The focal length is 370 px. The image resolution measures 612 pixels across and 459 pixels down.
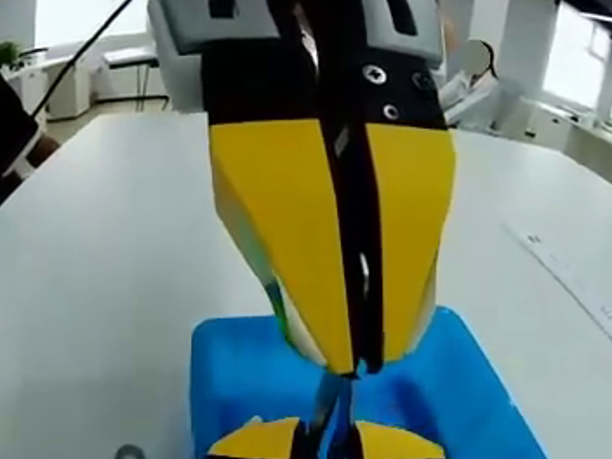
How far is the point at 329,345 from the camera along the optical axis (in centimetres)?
6.2

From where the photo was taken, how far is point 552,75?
3.774 m

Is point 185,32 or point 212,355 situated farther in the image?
point 212,355

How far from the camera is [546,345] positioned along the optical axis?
0.216 m

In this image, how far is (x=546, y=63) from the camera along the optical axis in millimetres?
3368

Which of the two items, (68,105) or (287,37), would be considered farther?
(68,105)

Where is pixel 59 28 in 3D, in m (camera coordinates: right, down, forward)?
(-3.067, -2.537, 3.294)

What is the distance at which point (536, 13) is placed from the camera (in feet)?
9.919

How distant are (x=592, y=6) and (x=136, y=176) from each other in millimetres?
5879

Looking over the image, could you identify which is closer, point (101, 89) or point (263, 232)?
point (263, 232)

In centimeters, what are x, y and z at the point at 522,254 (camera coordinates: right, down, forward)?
(21.7, 2.2, 32.4)

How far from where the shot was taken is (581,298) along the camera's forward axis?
268 mm

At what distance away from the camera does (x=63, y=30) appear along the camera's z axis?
332.3 cm

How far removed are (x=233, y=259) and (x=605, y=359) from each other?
0.998 feet

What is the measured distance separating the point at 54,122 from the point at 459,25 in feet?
16.284

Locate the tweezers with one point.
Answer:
(327,432)

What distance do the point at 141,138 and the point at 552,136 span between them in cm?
319.3

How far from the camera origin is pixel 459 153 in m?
0.615
